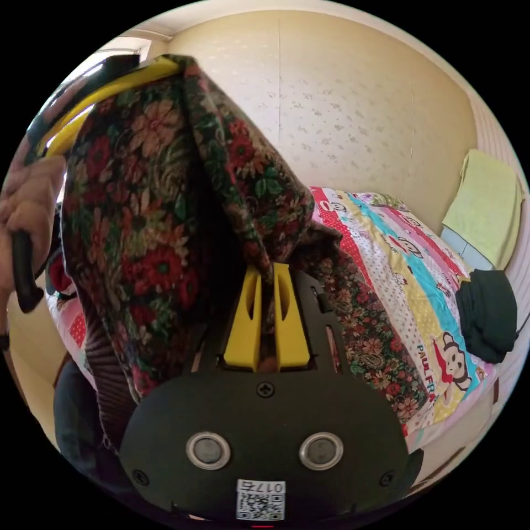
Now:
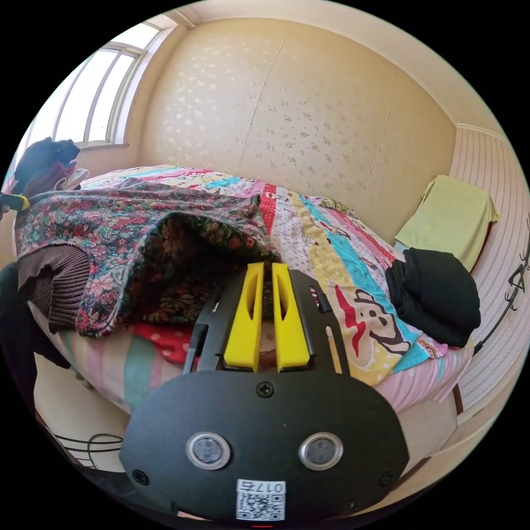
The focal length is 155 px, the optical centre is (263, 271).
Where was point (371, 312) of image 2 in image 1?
[453, 357]
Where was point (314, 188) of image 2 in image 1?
[359, 183]
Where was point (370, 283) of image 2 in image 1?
[449, 318]
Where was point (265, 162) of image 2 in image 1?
[304, 163]
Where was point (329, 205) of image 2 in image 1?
[381, 202]
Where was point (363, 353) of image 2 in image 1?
[447, 397]
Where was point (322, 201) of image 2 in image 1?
[374, 199]
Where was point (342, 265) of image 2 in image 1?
[429, 305]
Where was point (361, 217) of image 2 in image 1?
[411, 209]
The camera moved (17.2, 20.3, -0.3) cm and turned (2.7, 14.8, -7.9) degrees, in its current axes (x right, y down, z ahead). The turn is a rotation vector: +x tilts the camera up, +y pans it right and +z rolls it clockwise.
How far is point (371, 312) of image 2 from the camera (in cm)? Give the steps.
Same point in image 1: (453, 357)
Lens distortion: too large to triangulate
Depth by eye ≈ 25.9 cm
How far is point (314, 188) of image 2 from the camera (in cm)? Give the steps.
Same point in image 1: (359, 183)
Lens distortion: too large to triangulate
Depth by eye ≈ 147.6 cm
